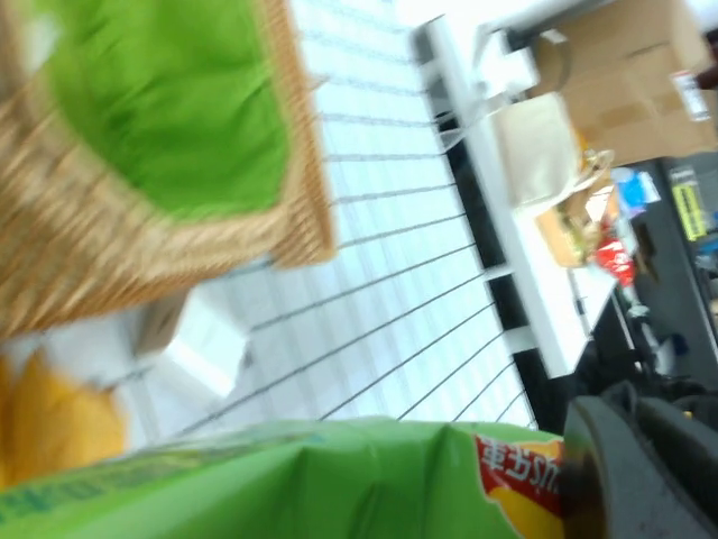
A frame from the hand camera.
**Question:** Depth to the green bag at pixel (293,483), please. Report lengths in centimeters. Just the number.
**Answer:** 11.5

**Question:** Looking at this photo, what's the depth of pixel (163,64) (centimeters)? Just the number.
**Answer:** 38.0

**Question:** Say which is nearer to the lens: pixel (429,314) or pixel (570,65).
**Answer:** pixel (429,314)

**Question:** Quick one: depth of pixel (320,40) (centimeters)? Just the number.
**Answer:** 65.8

**Question:** Find the depth of pixel (49,463). Report lengths in centimeters. Just the number.
**Answer:** 28.1

